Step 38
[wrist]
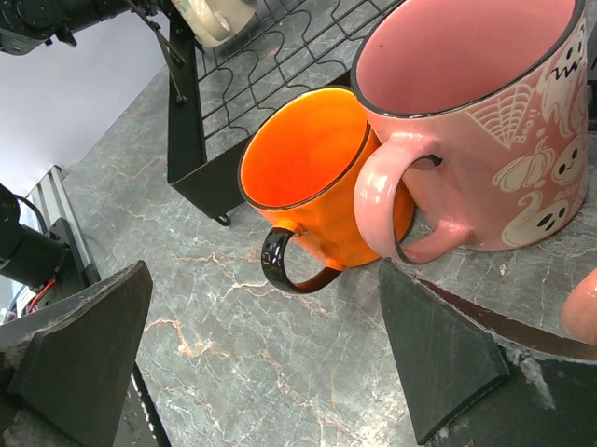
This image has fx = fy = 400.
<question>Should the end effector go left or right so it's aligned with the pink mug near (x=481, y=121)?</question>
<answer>right</answer>
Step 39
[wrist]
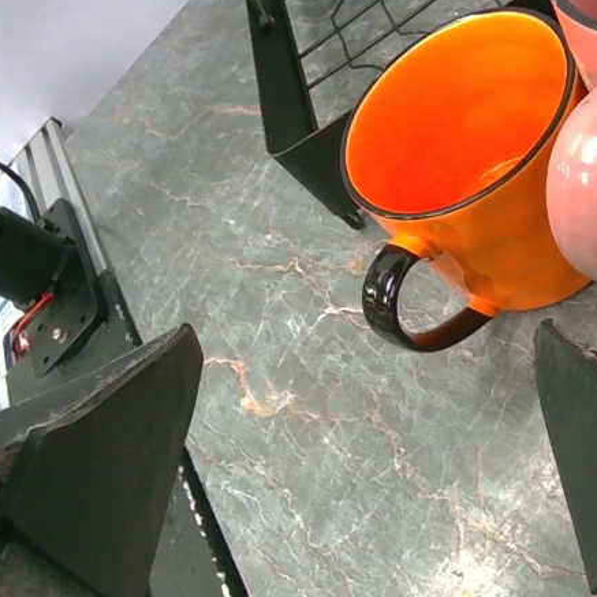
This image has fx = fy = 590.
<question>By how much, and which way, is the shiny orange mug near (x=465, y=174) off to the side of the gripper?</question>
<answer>43 millimetres right</answer>
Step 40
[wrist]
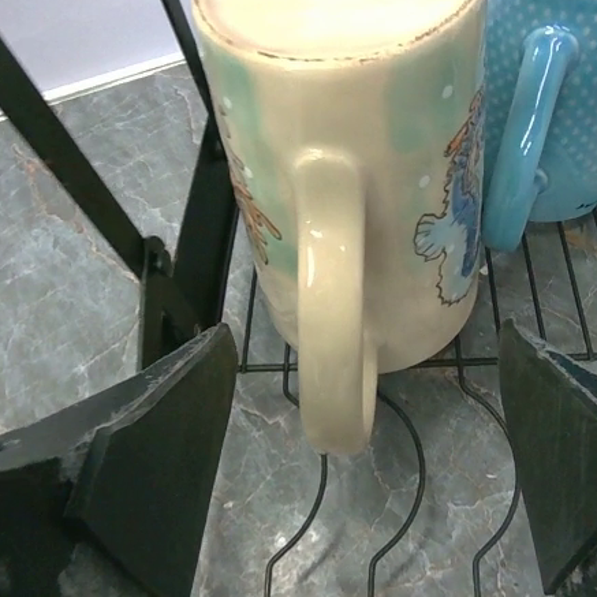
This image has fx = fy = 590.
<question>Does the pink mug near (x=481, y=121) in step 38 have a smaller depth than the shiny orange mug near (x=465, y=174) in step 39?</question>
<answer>yes</answer>
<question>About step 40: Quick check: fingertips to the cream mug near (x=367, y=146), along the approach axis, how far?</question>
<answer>33 millimetres</answer>
